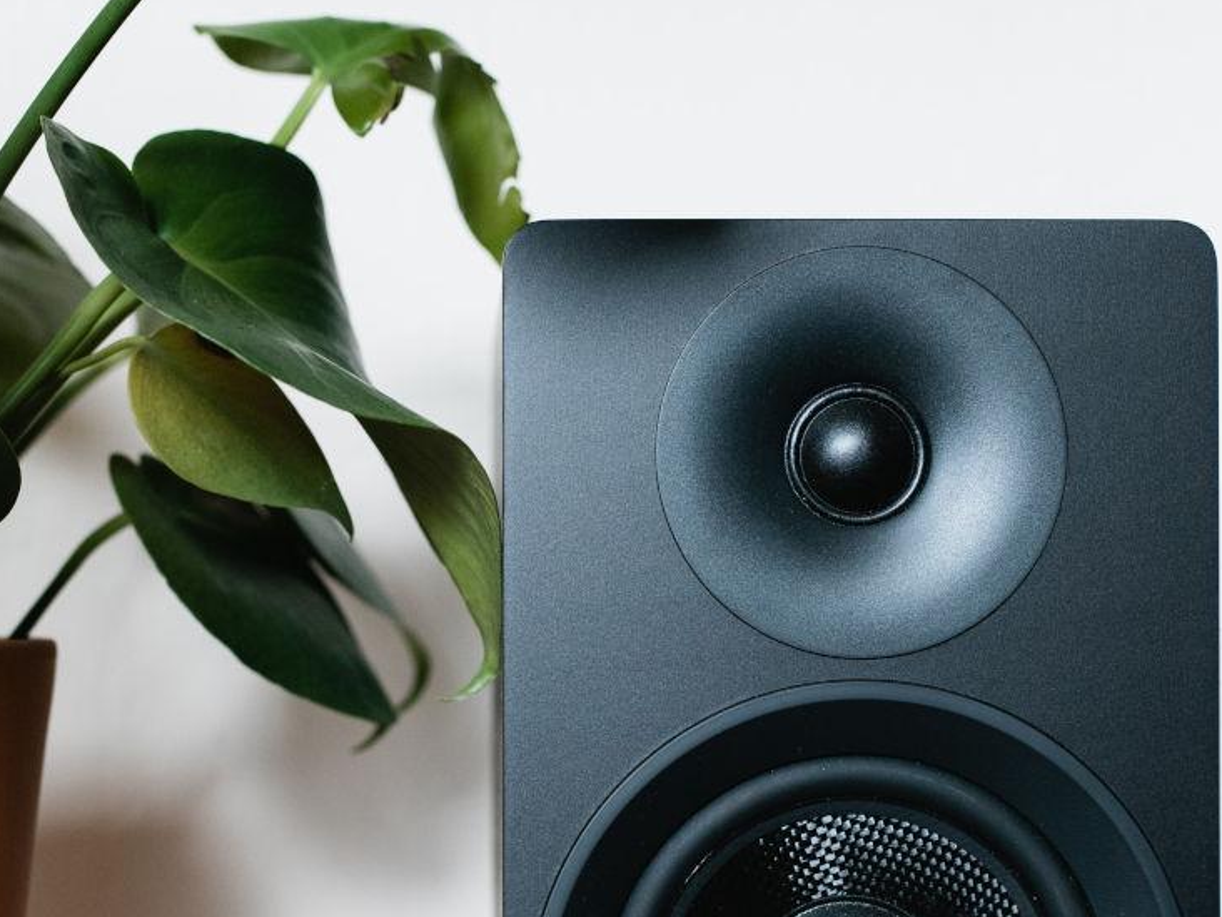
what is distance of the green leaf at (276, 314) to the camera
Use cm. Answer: 52.6 centimetres.
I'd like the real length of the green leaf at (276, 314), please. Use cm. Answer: 16.1 centimetres.
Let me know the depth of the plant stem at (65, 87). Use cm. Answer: 54.7 centimetres.
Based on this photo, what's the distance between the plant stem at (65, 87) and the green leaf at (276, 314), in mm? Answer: 79 millimetres.
